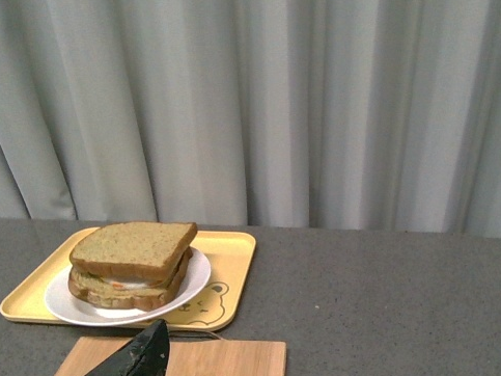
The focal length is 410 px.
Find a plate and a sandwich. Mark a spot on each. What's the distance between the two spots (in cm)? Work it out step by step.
Plate: at (71, 310), depth ≈ 49.2 cm
Sandwich: at (128, 264), depth ≈ 48.6 cm
Gap across the image ≈ 9.1 cm
Depth gap = 49.2 − 48.6 = 0.6 cm
Straight-line distance = √(gap across the image² + depth gap²) = √(9.1² + 0.6²) = 9.1 cm
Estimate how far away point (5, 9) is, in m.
0.571
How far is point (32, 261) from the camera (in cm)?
64.1
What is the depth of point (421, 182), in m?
0.687
